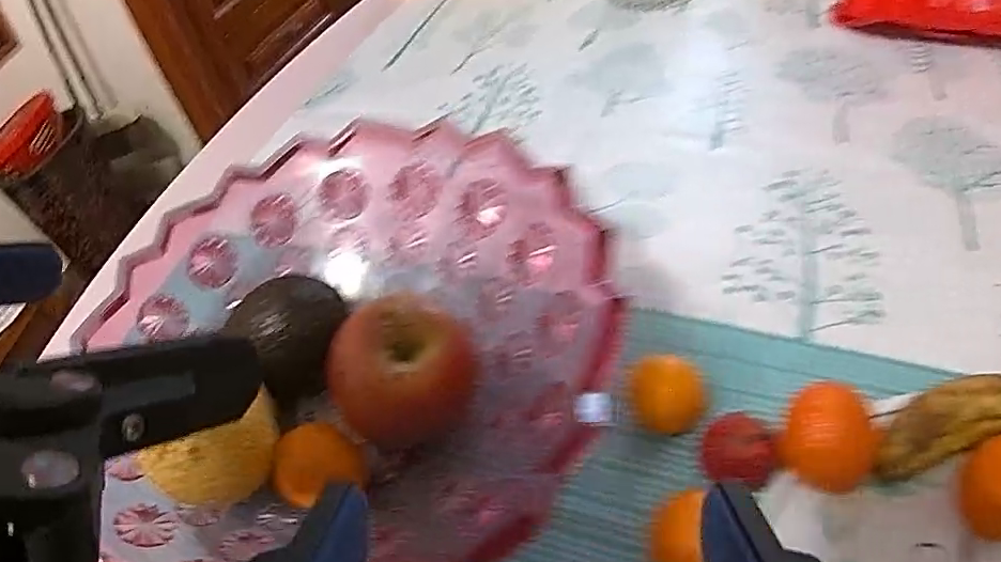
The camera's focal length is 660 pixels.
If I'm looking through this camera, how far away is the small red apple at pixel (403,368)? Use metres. Roughly 0.255 metres.
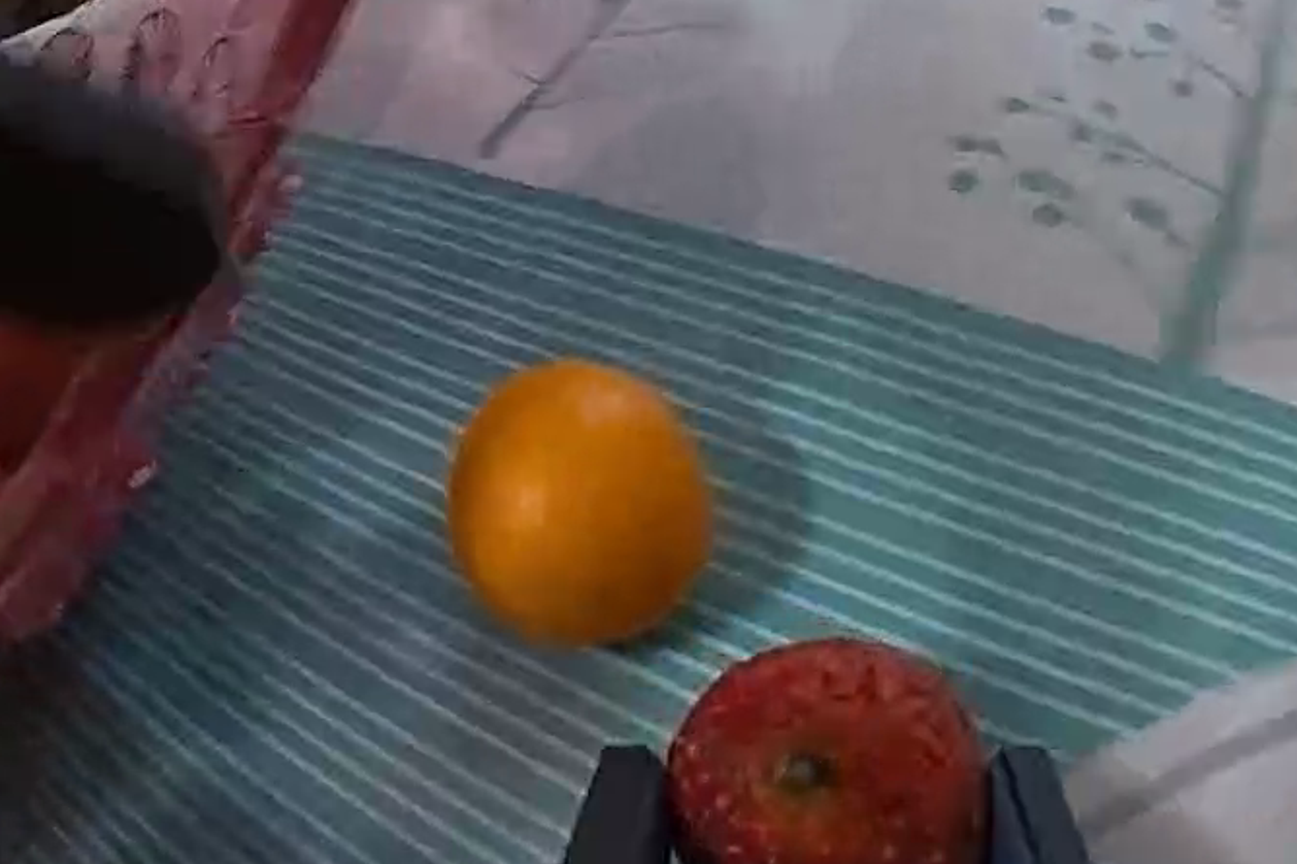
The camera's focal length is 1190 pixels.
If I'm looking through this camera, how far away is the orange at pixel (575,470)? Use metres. Roughly 0.131 metres.
